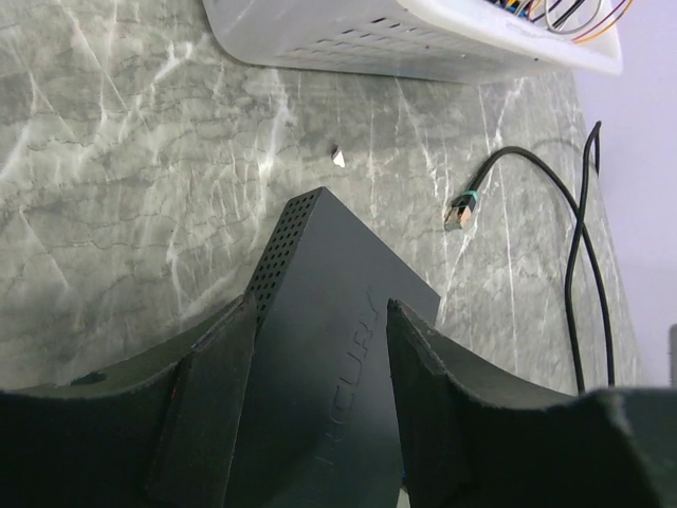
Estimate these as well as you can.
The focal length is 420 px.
Please tell me the depth of the surface at 218,315 as seen from the camera.
[A] 120 millimeters
[B] 240 millimeters
[C] 60 millimeters
[D] 30 millimeters
A
Estimate how far from the lens the surface at 63,25 is.
[A] 142 millimeters
[B] 92 millimeters
[C] 60 millimeters
[D] 217 millimeters
A
What is the true 3D distance from the surface at 218,315 to the surface at 60,30?
[A] 75 millimeters
[B] 114 millimeters
B
what is distance of the surface at 60,30 to the camera
[A] 141 millimeters
[B] 73 millimeters
A
So how far away from us is the surface at 398,76 in this picture?
[A] 28 millimeters
[B] 132 millimeters
[C] 61 millimeters
[D] 287 millimeters
D
